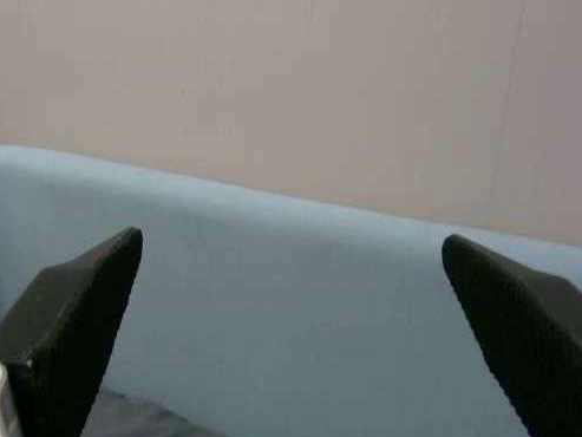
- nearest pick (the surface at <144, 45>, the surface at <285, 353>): The surface at <285, 353>
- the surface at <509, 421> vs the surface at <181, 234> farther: The surface at <181, 234>
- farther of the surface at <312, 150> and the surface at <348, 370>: The surface at <312, 150>
